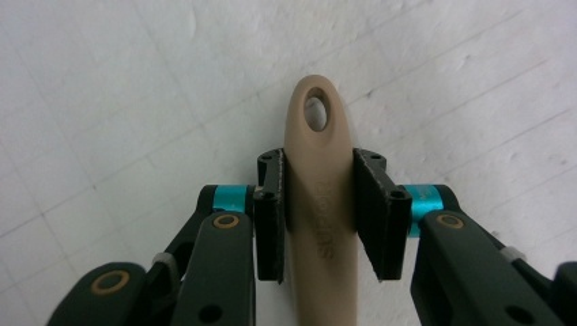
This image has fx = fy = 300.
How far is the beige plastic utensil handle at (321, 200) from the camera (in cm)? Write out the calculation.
Actual span: about 1.7 cm
Opposite edges: (289, 202), (351, 199)
Span in the image = sqrt((351 - 289)^2 + (202 - 199)^2) = 62 px
Depth = focal length * actual span / span in the image = 300 * 1.7 / 62 = 8.2 cm
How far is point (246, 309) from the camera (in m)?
0.047
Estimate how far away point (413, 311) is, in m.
0.111
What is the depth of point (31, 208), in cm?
11.5
